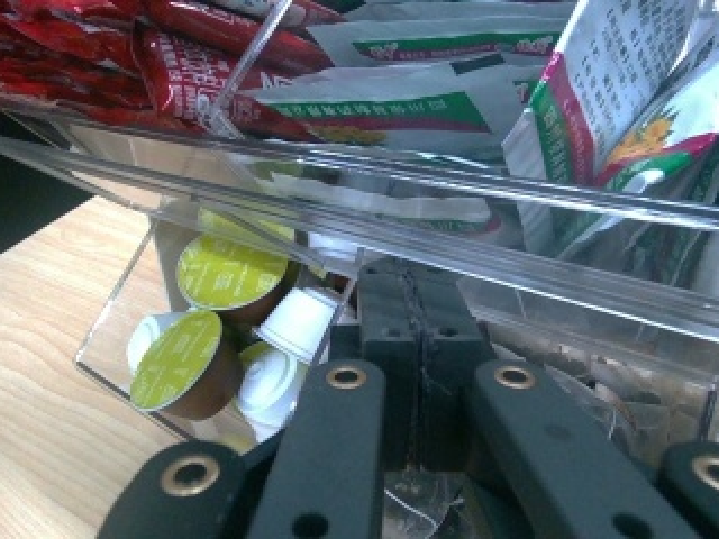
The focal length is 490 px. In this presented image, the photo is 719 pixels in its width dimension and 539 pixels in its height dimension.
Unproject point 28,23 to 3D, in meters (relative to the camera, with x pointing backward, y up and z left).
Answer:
(-0.135, 0.069, 0.092)

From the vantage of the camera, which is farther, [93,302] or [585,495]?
[93,302]

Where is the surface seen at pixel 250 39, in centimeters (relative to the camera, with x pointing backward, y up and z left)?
(-13.2, 6.2, 3.0)

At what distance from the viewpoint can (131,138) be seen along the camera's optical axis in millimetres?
135

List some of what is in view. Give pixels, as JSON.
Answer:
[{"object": "clear organizer", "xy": [466, 241]}]

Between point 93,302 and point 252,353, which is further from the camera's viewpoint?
point 93,302

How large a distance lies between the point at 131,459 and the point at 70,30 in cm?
24.5

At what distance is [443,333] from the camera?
0.271 ft

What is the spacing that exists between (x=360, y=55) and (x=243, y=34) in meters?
0.032

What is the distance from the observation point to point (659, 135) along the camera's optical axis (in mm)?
99

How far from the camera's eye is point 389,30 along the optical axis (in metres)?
0.130

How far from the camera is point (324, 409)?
6.4 cm

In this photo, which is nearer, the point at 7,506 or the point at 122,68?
the point at 122,68

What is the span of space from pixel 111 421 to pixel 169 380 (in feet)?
0.452

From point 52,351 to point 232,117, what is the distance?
332 mm

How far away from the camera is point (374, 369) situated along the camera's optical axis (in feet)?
0.237

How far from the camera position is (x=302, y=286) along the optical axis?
23.0 centimetres

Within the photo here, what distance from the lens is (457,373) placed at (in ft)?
0.261
